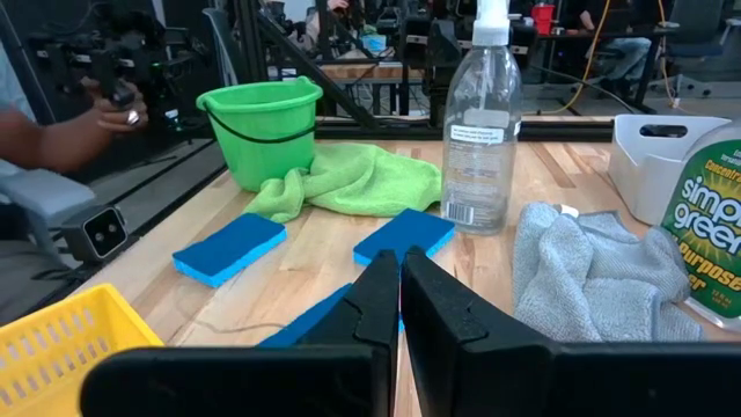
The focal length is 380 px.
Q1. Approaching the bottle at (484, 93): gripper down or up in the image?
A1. Up.

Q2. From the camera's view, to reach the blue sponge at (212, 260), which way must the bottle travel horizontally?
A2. Left.

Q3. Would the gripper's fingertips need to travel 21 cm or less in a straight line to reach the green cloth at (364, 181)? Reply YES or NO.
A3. NO.

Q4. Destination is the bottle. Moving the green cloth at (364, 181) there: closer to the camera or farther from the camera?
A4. Closer.

